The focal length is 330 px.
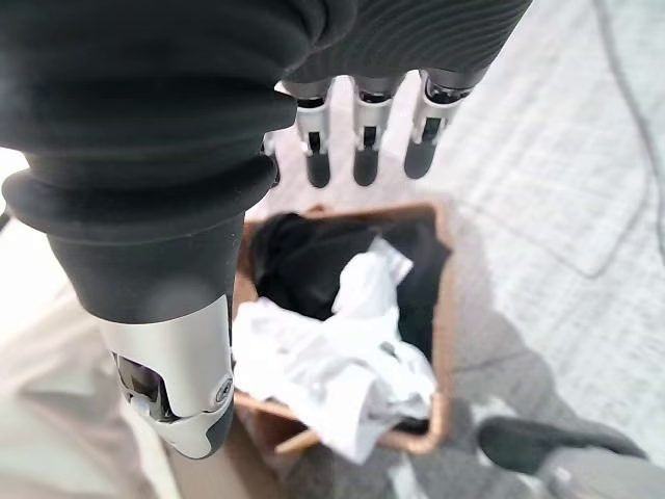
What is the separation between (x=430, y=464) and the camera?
52.0 cm

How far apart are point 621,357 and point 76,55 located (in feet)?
2.167

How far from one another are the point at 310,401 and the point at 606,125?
71.8 cm

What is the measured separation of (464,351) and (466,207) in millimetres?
283

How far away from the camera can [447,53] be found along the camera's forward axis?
0.280ft

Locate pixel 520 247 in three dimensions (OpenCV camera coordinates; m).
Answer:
(0.360, -0.030, 0.585)

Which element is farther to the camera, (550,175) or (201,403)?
(550,175)

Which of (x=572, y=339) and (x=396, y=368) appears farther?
(x=572, y=339)

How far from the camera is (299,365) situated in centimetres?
38.1

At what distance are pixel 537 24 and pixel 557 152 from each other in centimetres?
36.4

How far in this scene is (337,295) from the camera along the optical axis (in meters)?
0.442

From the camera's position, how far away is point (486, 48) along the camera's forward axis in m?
0.086

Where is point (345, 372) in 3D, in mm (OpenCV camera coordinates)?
(31, 118, 358)

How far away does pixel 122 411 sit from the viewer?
1.572ft

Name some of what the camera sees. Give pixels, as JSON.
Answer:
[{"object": "dark garment", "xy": [302, 255]}, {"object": "crumpled white garment", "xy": [322, 365]}, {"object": "wicker basket", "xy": [446, 312]}]

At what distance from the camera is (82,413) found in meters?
0.448

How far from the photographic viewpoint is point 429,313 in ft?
1.282

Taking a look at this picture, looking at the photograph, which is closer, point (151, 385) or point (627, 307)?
point (151, 385)
